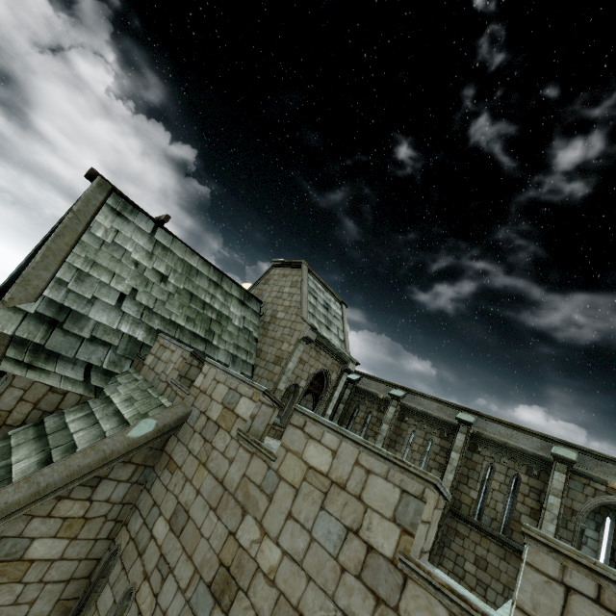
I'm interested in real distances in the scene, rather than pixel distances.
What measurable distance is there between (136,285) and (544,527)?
17506 mm

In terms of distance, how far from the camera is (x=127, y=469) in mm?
6113

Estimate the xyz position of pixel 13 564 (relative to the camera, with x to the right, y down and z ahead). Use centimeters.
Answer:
(-484, 422, 507)

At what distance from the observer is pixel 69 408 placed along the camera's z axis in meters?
7.60

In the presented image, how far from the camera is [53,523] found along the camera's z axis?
538 cm

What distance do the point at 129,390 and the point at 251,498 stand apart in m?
5.23

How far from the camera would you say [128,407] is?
7.34 meters

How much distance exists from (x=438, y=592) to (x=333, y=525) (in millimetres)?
1287

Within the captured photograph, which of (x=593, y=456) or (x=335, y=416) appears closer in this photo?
(x=593, y=456)

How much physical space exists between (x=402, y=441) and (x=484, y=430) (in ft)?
13.3

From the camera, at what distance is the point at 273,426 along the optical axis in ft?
43.2

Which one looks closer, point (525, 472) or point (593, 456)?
point (593, 456)

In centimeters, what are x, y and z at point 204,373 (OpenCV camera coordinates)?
(-240, 153, 714)

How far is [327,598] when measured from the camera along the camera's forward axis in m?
3.51

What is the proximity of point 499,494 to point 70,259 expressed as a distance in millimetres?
18407

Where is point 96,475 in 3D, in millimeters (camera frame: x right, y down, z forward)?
(-3944, 3136, 5750)

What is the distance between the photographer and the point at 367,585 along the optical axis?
3.35 metres

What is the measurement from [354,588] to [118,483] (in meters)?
5.01

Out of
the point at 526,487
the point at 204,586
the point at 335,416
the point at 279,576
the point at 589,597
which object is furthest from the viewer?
the point at 335,416

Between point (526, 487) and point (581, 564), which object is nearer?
point (581, 564)

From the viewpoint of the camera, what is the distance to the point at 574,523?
37.5 ft

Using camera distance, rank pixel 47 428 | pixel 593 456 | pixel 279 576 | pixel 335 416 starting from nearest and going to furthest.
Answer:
pixel 279 576, pixel 47 428, pixel 593 456, pixel 335 416

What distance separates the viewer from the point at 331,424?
456 centimetres
